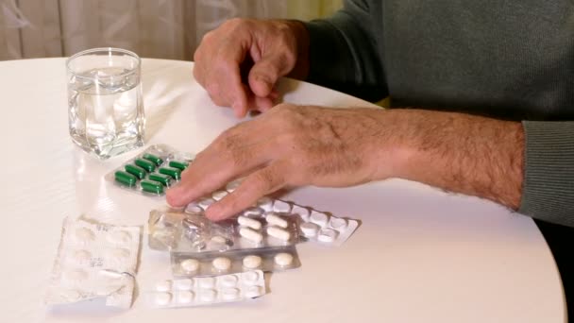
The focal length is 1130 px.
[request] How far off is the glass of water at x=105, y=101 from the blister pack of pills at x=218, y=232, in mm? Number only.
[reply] 172
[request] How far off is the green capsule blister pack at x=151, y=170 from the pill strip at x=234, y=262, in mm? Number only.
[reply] 135
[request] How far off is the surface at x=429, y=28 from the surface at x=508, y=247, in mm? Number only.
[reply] 331
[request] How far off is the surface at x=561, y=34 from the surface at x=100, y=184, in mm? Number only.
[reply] 414
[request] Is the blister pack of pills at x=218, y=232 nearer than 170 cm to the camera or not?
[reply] yes
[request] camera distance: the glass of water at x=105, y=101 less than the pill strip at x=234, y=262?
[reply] no
